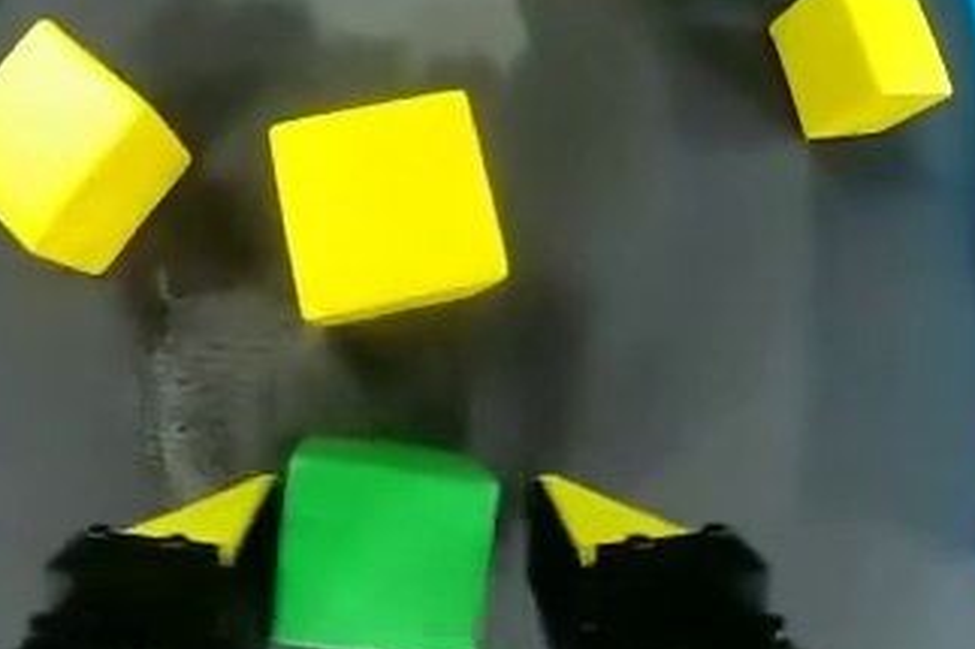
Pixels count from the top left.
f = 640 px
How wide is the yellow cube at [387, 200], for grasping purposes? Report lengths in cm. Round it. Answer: 3 centimeters
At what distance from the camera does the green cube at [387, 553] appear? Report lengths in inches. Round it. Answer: 3 inches
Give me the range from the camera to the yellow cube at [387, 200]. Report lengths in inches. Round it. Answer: 3 inches
